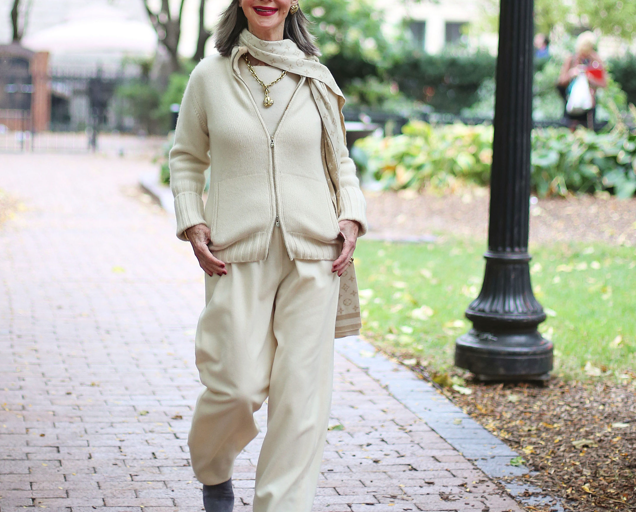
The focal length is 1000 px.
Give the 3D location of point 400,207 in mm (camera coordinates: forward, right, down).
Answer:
(12949, 1073, -634)

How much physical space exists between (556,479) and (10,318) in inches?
163

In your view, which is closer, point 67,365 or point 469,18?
point 67,365

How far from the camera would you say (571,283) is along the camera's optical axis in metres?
8.49

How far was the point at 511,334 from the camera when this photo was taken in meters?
5.59

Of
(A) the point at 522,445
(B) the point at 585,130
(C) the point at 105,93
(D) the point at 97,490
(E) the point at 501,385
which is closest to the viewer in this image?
(D) the point at 97,490

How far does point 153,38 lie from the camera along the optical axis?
955 inches

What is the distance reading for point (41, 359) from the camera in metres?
5.88

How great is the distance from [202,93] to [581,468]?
2356 mm

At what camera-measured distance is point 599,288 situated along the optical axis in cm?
816

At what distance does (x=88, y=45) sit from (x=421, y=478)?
70.0 ft

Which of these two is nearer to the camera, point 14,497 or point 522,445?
point 14,497

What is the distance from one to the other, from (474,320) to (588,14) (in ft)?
85.1

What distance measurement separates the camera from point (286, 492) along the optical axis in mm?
3138

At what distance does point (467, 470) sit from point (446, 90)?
19.5 metres

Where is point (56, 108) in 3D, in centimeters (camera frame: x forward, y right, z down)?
(2473, -653, -369)

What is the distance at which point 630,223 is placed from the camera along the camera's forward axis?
1166 cm

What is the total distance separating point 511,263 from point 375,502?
6.96 ft

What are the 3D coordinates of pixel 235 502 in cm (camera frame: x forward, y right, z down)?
(389, -32, 97)

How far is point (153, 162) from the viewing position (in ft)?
49.4

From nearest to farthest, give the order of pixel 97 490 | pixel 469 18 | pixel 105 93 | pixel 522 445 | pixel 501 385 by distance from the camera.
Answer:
1. pixel 97 490
2. pixel 522 445
3. pixel 501 385
4. pixel 105 93
5. pixel 469 18

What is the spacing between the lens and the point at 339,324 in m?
3.45

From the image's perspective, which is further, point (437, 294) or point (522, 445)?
point (437, 294)
